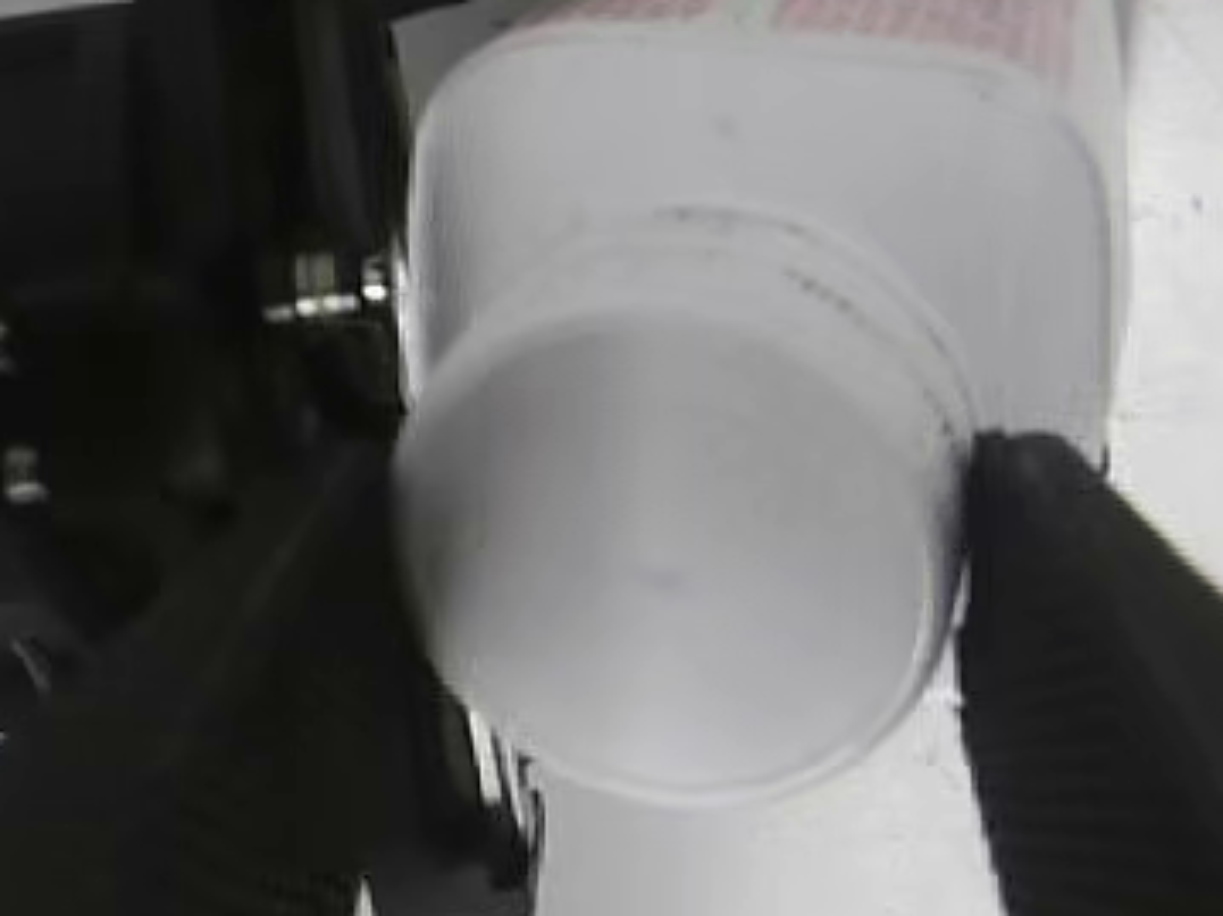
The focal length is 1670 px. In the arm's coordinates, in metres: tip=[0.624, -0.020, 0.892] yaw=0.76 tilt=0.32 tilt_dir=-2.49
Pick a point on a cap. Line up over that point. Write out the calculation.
Cap: at (669, 556)
Spot straight below the gripper: (686, 563)
Error right in the image ≈ 0.003 m
Error up in the image ≈ 0.009 m
Image right, in the arm's axes = (cos(yaw), sin(yaw)) = (cos(0.76), sin(0.76)) = (0.725, 0.689)
Image up, in the arm's axes = (-sin(yaw), cos(yaw)) = (-0.689, 0.725)
Move = error right × image right + error up × image up = 0.003 × (0.725, 0.689) + 0.009 × (-0.689, 0.725) = (-0.004, 0.009) m
Goal = tip + move = (0.624, -0.020) + (-0.004, 0.009) = (0.620, -0.011) m
Distance to move = √((-0.004)² + 0.009²) = 0.010 m
Lined up already (within 0.02 m)? 0.010 < 0.02, so yes
